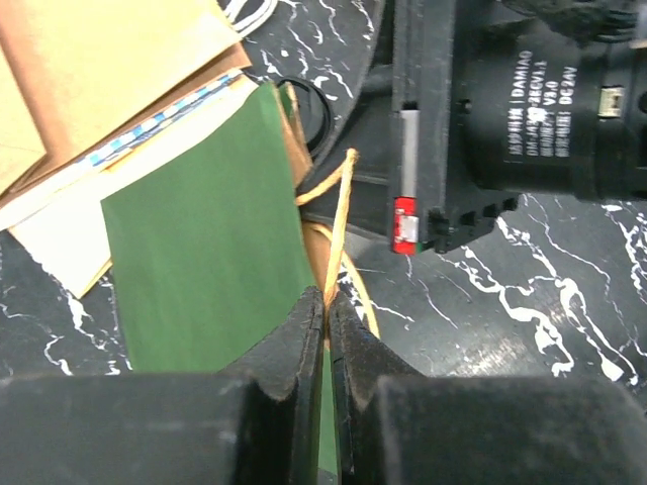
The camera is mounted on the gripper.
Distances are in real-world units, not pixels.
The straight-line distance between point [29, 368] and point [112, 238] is 14.8 centimetres.
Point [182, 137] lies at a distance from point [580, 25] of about 37.7 centimetres.
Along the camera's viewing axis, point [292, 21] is 44.6 centimetres out.
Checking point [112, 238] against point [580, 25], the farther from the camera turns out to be point [112, 238].
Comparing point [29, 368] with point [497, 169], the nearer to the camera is point [497, 169].
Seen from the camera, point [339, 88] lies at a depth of 43.0 centimetres.
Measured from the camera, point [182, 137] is 42.8 centimetres away.
